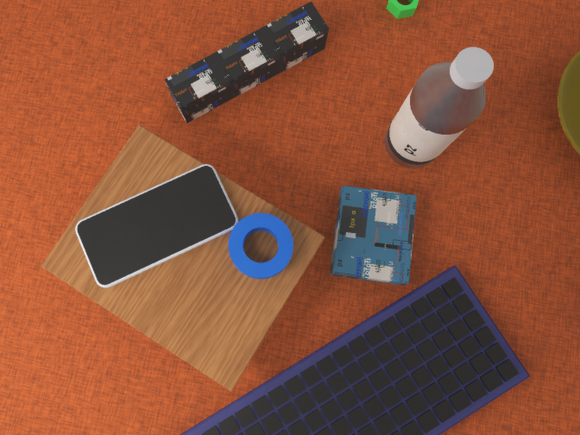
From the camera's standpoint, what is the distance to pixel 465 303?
1.855ft

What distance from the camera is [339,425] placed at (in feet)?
1.760

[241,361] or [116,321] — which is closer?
[241,361]

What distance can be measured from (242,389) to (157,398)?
88 mm

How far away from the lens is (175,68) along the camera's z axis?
24.41 inches

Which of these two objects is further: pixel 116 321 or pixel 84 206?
pixel 116 321

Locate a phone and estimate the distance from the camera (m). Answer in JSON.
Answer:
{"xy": [155, 225], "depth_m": 0.492}

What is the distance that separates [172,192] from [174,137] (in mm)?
127

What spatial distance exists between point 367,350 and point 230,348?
0.491ft

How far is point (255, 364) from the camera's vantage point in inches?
22.06

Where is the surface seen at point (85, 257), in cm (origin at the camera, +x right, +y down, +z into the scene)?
(-19.1, 3.7, 49.1)

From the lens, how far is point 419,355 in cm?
55.6

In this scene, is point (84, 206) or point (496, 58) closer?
point (84, 206)

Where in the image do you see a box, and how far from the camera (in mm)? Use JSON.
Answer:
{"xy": [374, 236], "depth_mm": 564}

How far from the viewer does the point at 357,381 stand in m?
0.548

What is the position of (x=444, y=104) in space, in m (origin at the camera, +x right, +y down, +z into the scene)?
(0.130, -0.095, 0.467)

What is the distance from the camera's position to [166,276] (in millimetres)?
492

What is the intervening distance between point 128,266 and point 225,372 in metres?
0.130

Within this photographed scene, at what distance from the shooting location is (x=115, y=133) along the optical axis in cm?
60.2
